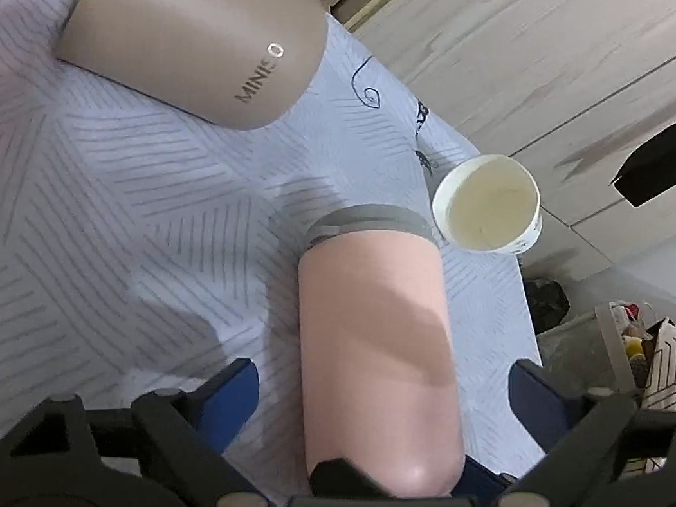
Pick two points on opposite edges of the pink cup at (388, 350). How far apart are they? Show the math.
Physical size ≈ 5.8 cm
Endpoints: (300, 356), (452, 347)
Size in the image = √((452 − 300)² + (356 − 347)²) = 152 px
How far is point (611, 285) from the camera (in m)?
1.355
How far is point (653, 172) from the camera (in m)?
0.717
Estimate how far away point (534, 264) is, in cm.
127.5
